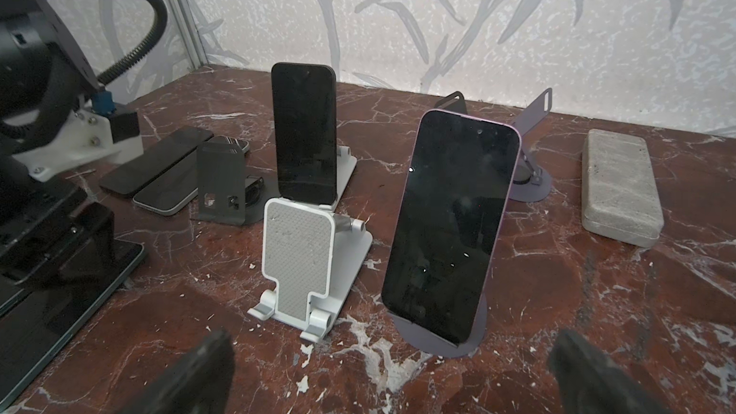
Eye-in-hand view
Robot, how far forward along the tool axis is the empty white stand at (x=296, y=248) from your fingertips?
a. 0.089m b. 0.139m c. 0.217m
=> b.
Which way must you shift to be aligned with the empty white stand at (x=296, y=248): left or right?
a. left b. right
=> a.
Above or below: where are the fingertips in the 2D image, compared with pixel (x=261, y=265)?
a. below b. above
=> a.
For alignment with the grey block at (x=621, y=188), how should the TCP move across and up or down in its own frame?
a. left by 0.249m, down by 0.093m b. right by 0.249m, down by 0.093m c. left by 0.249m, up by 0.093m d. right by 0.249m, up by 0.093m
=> b.
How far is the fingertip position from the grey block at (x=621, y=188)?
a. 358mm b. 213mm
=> a.
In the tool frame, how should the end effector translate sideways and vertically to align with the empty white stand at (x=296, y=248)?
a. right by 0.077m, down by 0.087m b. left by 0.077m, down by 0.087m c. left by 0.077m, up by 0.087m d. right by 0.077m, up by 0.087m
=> b.
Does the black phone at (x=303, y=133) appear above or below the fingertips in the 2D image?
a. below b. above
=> b.
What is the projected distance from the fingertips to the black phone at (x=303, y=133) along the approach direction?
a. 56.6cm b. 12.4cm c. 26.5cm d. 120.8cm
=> c.
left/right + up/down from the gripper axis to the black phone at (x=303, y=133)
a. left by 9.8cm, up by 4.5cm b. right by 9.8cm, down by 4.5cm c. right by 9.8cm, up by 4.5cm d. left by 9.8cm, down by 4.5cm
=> d.
